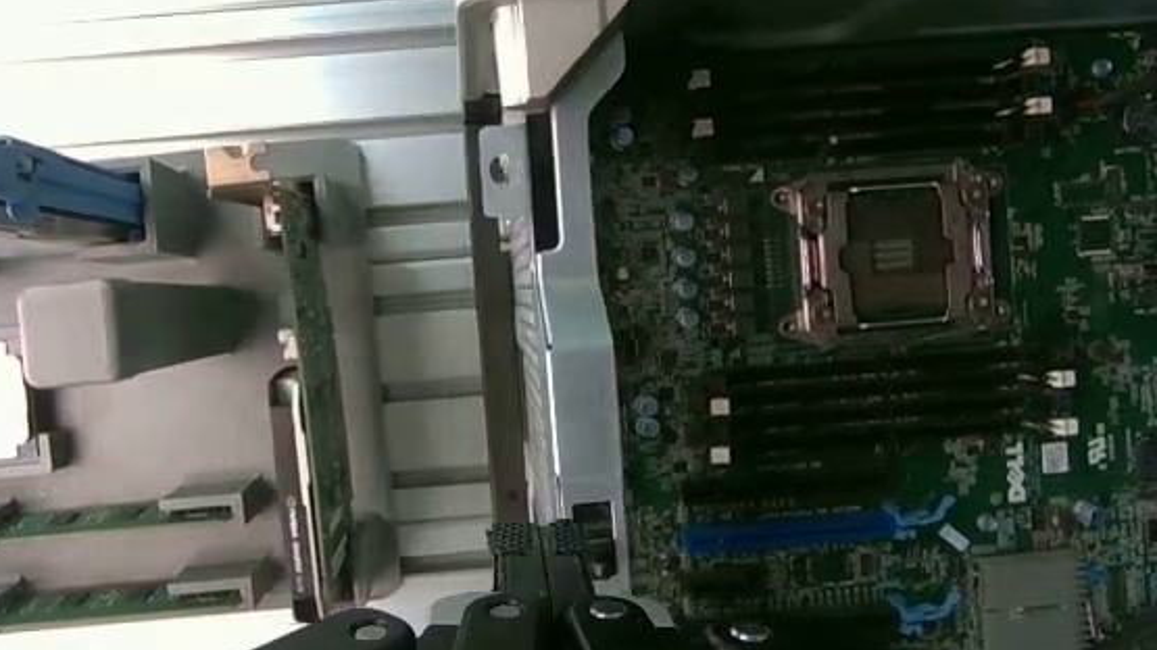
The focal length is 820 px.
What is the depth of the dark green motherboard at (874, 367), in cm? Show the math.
True size ≈ 25.8 cm
Opposite edges: (874, 48), (874, 640)
Apparent size = 640 - 48 = 592 px
Distance = focal length × true size / apparent size = 820 × 25.8 / 592 = 35.7 cm
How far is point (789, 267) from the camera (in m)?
0.355
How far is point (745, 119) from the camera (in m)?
0.352
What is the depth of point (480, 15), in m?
0.215
